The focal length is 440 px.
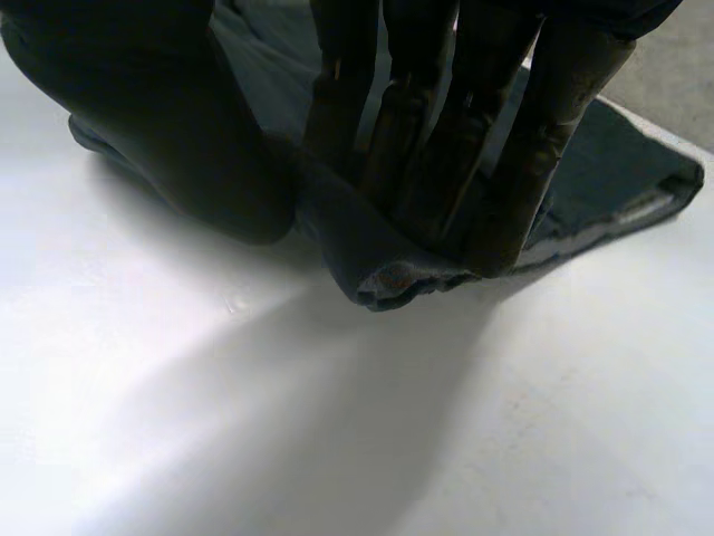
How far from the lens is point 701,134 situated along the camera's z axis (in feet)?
1.77

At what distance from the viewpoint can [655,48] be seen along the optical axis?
54.0 cm

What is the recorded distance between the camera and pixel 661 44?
53.5cm

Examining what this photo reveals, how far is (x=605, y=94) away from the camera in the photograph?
59.3cm

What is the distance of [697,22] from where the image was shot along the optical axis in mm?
507
